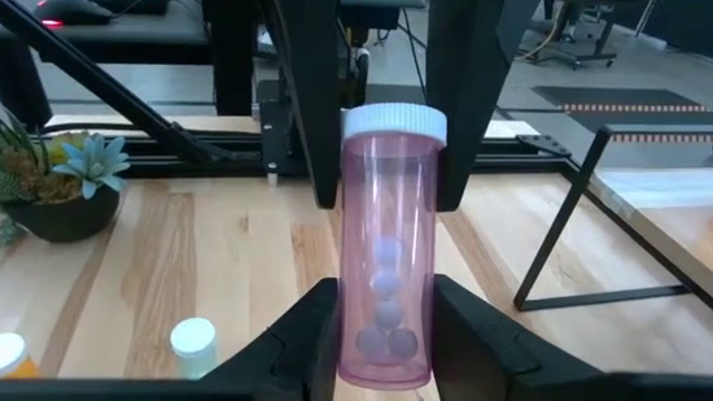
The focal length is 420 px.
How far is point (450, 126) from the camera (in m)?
0.103
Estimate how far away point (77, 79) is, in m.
0.424
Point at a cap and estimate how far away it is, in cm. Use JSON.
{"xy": [193, 332], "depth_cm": 26.0}
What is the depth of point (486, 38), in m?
0.098
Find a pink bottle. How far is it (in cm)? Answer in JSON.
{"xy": [394, 131], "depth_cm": 9.2}
